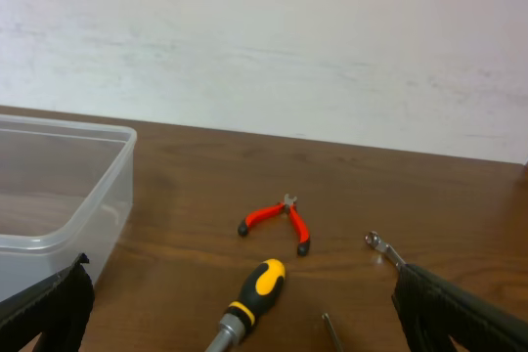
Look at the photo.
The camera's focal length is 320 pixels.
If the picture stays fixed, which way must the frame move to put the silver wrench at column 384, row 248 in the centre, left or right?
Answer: Right
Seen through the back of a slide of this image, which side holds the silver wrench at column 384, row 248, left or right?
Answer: Left
